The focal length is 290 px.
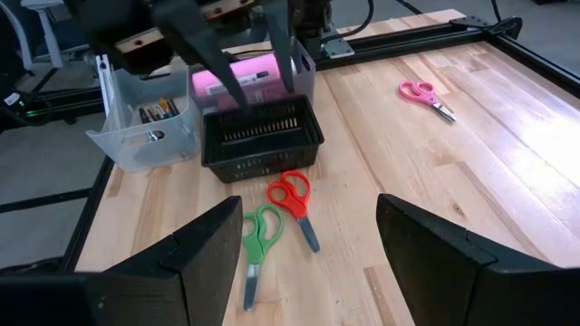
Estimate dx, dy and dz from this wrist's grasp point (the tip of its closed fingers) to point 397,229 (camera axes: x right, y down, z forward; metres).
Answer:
(0.023, 0.003, -0.019)

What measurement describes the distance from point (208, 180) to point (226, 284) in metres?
0.34

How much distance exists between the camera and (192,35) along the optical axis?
185 millimetres

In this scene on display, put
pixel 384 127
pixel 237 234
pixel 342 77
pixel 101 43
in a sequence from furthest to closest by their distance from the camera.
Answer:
pixel 342 77 → pixel 384 127 → pixel 101 43 → pixel 237 234

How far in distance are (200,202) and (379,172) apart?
237 millimetres

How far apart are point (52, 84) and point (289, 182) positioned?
3.02 meters

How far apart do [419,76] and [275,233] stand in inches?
15.71

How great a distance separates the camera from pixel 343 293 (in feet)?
0.94

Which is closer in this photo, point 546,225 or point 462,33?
point 546,225

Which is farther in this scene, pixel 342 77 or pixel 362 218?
pixel 342 77

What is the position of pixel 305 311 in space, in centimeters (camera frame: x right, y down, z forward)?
(1.6, 14.3, 27.7)

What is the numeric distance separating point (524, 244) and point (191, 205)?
1.243ft

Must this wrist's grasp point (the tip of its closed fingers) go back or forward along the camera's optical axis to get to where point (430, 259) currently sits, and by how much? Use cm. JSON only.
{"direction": "back", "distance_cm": 3.5}

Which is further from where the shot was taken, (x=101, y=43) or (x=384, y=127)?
(x=384, y=127)

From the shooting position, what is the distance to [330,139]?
44.6cm

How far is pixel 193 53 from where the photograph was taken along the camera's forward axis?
0.20 metres

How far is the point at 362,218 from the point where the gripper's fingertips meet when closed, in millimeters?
249

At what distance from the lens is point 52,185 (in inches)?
65.99

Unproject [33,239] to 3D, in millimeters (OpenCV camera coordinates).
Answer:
(-1243, 388, 1422)

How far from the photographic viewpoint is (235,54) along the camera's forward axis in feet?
2.17

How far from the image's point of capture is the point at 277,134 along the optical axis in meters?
0.46

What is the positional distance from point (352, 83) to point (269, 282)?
385mm

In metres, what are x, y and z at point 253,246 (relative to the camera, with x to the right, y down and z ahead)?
(-0.039, 0.096, 0.327)

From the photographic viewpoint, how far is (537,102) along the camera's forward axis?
0.45 meters

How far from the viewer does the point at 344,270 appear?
301mm

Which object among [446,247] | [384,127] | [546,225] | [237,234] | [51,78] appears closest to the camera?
[446,247]

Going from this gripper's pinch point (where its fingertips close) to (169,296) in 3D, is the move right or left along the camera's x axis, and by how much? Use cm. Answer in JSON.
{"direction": "left", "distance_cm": 3.2}
